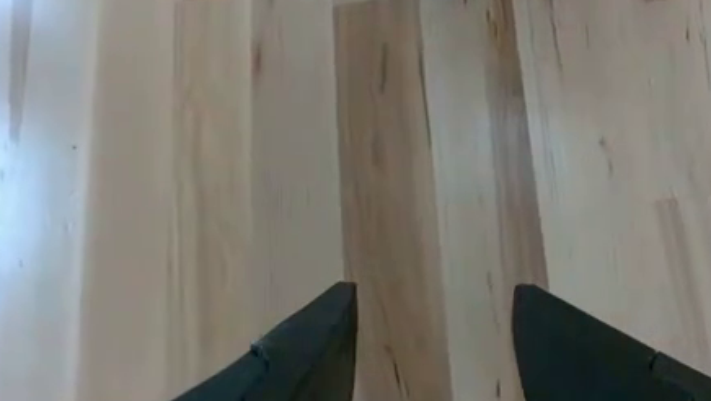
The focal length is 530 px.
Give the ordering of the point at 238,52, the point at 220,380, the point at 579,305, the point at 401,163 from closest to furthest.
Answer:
the point at 220,380 < the point at 579,305 < the point at 401,163 < the point at 238,52

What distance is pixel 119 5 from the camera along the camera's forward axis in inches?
12.00

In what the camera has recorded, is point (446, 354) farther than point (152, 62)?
No

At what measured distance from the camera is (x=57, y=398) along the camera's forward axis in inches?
10.15

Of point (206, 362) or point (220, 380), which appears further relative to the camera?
point (206, 362)

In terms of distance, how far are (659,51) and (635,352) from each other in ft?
0.659

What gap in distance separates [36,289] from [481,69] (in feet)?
0.803

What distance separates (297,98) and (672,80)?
17.2cm

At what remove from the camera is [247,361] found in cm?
7.2

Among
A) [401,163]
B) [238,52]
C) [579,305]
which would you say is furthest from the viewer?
[238,52]

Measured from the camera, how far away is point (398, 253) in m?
0.234

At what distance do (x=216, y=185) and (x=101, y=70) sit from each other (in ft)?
0.324

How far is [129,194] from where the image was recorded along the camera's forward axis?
0.275m

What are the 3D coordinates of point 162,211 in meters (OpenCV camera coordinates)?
(-0.095, 0.005, 0.268)

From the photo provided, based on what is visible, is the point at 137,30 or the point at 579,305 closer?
the point at 579,305

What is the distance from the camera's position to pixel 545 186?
0.224 m

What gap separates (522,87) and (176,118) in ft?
0.565

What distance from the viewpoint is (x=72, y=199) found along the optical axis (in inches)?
11.12

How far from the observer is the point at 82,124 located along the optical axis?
292 mm

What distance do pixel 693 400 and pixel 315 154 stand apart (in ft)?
0.689

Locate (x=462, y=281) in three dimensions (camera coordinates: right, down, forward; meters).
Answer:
(0.046, 0.035, 0.224)

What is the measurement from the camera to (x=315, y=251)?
243 mm

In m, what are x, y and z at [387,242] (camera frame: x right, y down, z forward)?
(0.015, 0.019, 0.236)
